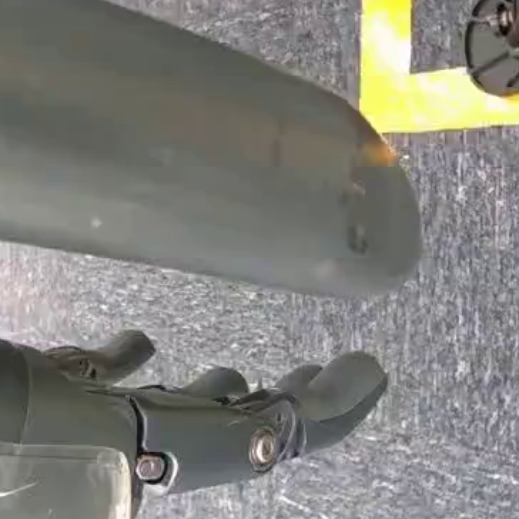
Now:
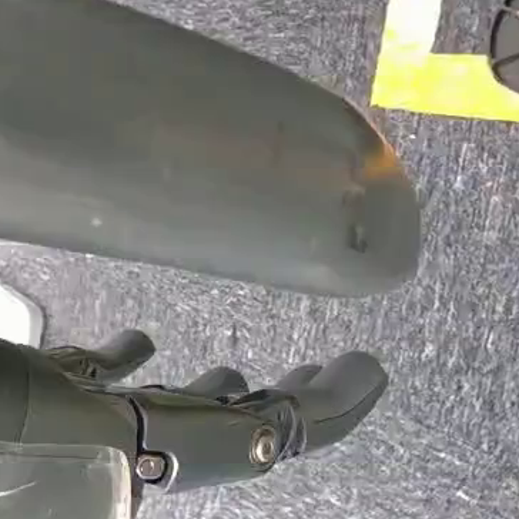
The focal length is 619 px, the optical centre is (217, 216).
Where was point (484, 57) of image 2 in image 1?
[462, 69]
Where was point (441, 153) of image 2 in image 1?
[437, 167]
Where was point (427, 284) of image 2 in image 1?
[447, 300]
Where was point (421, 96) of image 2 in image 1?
[408, 116]
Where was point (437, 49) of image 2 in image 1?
[415, 69]
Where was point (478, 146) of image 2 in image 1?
[473, 154]
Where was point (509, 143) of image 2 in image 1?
[503, 146]
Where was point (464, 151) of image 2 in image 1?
[460, 162]
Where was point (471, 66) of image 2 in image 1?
[451, 79]
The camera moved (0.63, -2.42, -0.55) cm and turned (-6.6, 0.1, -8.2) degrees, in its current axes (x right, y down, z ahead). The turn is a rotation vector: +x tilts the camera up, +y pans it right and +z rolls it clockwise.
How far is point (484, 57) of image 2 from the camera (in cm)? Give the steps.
Match in image 1: (462, 69)
Lens distortion: small
Without the rotation = (462, 69) rotated by (6.6, -0.1, 8.2) degrees = (493, 30)
Parallax in y = 30 - 57 = -27 px
Pixels from centre = 30 - 216 = -186 px
Depth = (focal length * move down - pixels from centre * move ahead) / parallax = (619 * (-2.42) - (-186) * (-0.55)) / (-27) = (-1497.98 - 102.3) / (-27) = -1600.28 / (-27) = 59.3 cm
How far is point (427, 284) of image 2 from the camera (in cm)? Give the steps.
Match in image 1: (447, 300)
Lens distortion: small
Without the rotation = (447, 300) rotated by (6.6, -0.1, 8.2) degrees = (434, 260)
Parallax in y = 260 - 284 = -24 px
Pixels from centre = 260 - 216 = 44 px
Depth = (focal length * move down - pixels from centre * move ahead) / parallax = (619 * (-2.42) - 44 * (-0.55)) / (-24) = (-1497.98 - (-24.2)) / (-24) = -1473.78 / (-24) = 61.4 cm
